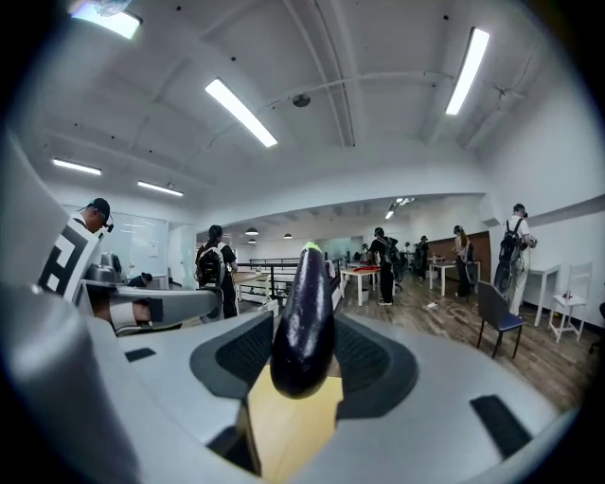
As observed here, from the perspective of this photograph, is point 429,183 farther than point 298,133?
No

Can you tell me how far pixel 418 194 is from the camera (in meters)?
2.25

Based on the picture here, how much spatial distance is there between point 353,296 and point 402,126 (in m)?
4.23

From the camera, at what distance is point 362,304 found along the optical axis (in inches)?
117.13

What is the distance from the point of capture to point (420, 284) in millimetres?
3970

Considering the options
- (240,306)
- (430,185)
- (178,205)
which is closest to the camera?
(430,185)

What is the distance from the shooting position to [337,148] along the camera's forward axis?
2932mm

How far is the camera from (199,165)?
3368 mm

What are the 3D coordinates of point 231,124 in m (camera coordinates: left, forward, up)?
(1.452, 2.248, 2.392)

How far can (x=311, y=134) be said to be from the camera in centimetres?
268.3

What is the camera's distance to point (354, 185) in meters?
2.76

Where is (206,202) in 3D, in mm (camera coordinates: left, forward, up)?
(3535, 4616, 1470)

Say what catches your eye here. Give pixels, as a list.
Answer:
- eggplant [303, 321]

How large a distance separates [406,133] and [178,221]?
715.8 cm

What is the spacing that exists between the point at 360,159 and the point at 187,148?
163.20 inches

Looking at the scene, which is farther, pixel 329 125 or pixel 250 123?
pixel 329 125

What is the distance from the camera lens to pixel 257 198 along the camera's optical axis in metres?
3.68

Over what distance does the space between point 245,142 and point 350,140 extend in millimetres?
2403
